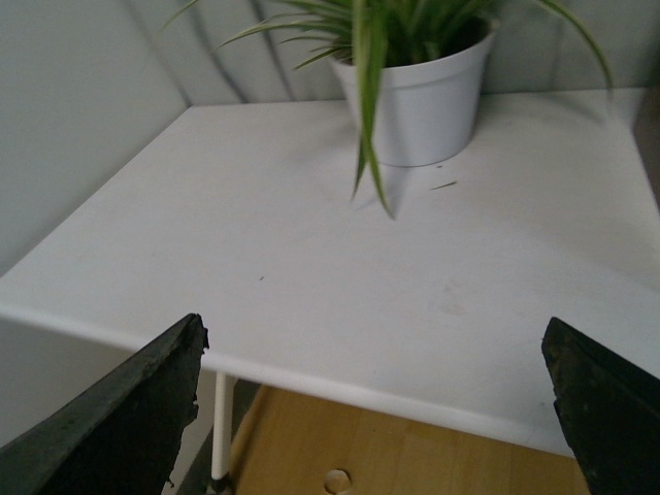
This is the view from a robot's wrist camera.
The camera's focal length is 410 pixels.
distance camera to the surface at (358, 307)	14.9 in
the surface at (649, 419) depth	2.7 in
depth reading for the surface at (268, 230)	19.3 in
